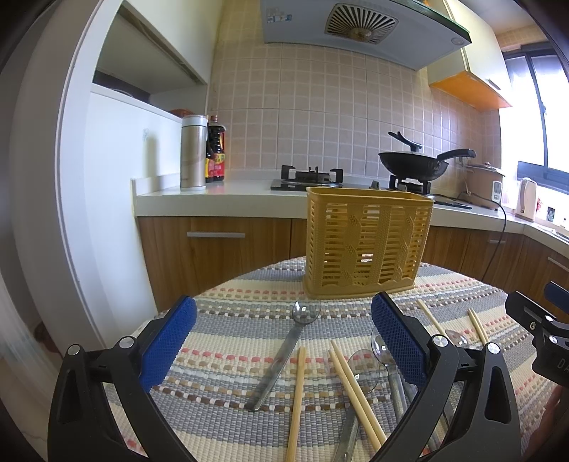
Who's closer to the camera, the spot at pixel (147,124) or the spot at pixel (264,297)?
spot at pixel (264,297)
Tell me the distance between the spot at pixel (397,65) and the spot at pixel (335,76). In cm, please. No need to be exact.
41
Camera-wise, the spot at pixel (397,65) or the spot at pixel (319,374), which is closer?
spot at pixel (319,374)
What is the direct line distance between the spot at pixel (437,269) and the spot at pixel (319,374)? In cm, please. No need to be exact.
34
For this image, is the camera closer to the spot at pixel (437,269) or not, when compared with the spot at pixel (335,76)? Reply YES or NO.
YES
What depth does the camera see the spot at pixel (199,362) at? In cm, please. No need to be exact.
18
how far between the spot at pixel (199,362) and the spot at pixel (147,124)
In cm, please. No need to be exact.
59
